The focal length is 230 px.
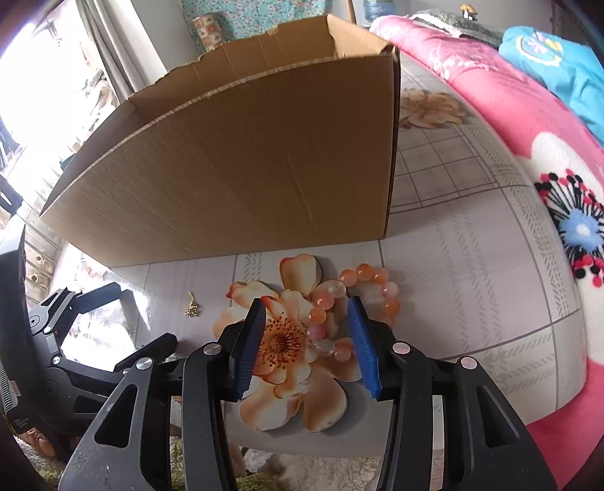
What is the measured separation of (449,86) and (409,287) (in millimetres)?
270

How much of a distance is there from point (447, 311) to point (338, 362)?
0.065 metres

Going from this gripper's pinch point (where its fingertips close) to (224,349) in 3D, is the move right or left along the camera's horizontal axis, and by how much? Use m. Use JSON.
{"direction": "left", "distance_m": 0.033}

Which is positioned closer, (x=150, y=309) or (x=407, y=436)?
(x=407, y=436)

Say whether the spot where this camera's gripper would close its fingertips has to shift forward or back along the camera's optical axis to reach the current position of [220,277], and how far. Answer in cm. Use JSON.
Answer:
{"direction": "forward", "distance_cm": 2.5}

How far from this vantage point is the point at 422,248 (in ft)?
0.420

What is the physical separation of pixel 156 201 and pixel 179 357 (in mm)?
106

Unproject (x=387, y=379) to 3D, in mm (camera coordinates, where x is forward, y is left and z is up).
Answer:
(66, -27, -44)

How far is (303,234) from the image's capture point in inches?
5.27

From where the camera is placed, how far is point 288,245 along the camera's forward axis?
5.81 inches

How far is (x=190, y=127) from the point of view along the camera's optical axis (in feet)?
0.210

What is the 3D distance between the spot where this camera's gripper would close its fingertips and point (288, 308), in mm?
14

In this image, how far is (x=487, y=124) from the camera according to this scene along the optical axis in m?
0.151

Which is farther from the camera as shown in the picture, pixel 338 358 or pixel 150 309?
pixel 150 309

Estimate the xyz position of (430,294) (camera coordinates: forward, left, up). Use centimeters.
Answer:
(11.4, -6.7, -2.5)

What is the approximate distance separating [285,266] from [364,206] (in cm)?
6.5

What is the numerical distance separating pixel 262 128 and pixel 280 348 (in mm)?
111

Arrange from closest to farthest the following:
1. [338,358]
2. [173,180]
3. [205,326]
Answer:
[173,180] < [338,358] < [205,326]

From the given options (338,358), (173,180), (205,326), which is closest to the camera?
(173,180)

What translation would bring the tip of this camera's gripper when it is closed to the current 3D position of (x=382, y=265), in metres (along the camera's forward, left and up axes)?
(0.003, -0.043, 0.026)

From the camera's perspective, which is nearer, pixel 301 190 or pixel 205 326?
pixel 301 190

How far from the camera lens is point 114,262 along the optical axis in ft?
0.588

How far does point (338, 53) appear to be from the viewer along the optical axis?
16.7 cm

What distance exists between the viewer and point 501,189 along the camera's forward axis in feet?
0.381

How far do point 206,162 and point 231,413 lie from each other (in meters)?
0.135

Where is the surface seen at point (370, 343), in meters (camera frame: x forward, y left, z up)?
(0.081, -0.024, -0.036)

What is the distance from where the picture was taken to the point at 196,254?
0.159 m
